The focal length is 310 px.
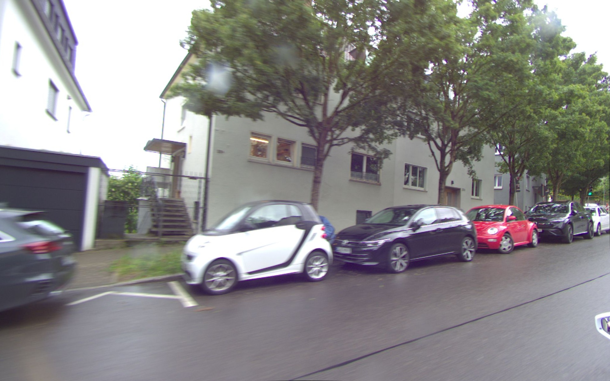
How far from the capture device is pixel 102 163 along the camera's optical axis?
1057 centimetres

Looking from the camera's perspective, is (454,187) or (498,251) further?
(454,187)

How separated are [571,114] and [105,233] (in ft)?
59.4

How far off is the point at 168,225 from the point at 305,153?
20.8 feet

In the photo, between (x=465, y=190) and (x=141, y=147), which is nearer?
(x=141, y=147)

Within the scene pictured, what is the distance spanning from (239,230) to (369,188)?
11.1 m

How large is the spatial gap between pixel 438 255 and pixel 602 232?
12600mm

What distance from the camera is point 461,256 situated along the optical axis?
26.7 ft

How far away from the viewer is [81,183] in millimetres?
9209

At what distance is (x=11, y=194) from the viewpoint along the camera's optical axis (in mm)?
8429

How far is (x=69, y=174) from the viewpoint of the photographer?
9.07 meters

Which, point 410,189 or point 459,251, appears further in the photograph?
point 410,189

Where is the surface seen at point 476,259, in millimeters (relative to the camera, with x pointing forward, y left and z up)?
(8105, -4383, -1655)

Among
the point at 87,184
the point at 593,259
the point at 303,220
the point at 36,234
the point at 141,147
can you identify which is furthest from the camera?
the point at 141,147

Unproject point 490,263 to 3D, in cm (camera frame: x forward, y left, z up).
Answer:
(940, -550, -205)

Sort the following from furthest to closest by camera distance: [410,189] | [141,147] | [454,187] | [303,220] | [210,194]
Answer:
1. [454,187]
2. [410,189]
3. [141,147]
4. [210,194]
5. [303,220]

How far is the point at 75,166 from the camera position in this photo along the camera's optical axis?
9.00m

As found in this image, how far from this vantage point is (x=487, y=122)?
12154mm

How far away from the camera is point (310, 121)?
8358 mm

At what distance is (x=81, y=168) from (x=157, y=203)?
9.59 feet

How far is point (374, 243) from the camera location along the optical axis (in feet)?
21.8

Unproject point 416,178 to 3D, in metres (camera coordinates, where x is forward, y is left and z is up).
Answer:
(19.94, -6.96, 0.89)

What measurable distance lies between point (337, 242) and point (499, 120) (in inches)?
437
